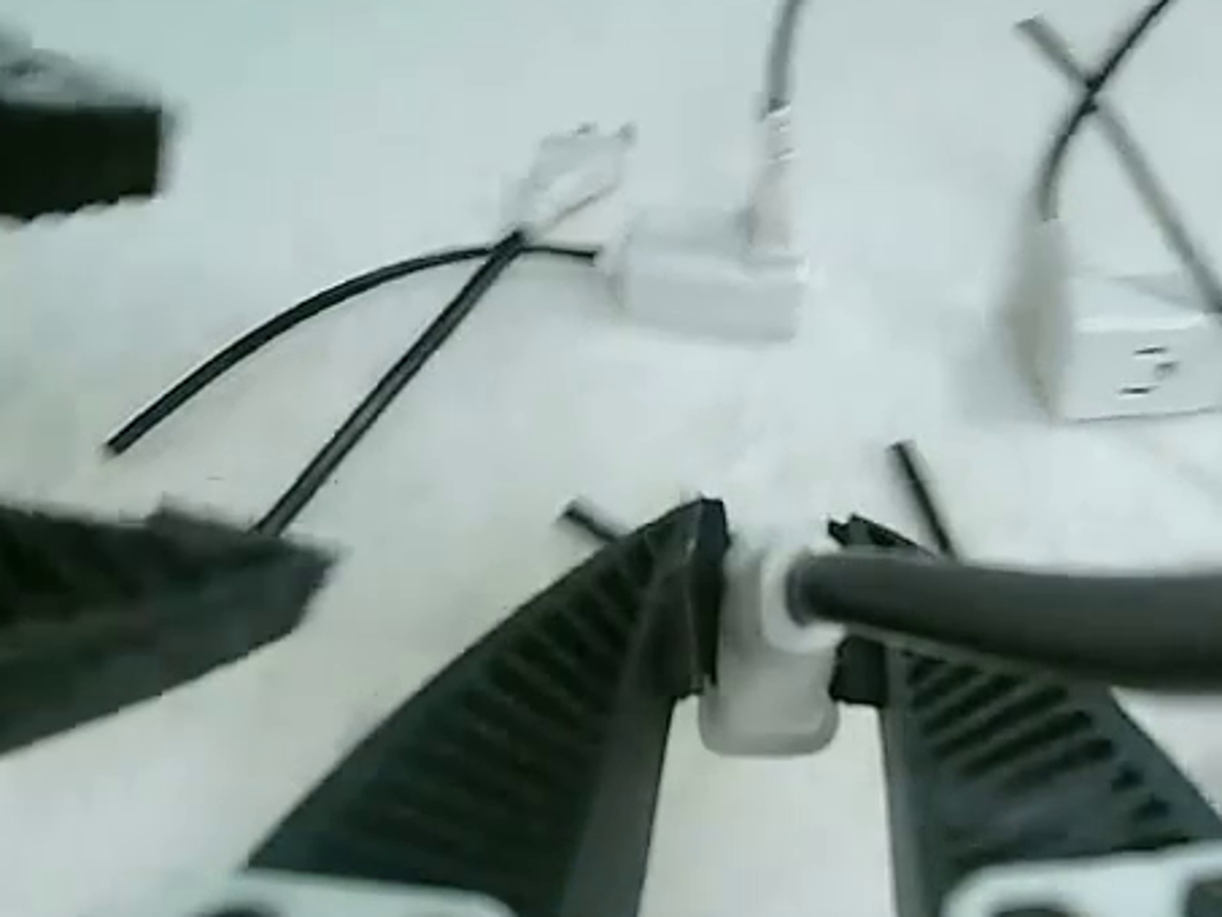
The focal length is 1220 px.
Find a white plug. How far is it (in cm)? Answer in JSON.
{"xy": [578, 163], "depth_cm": 34.9}
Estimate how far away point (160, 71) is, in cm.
38.2
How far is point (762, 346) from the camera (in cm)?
30.2
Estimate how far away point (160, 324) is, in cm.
30.9
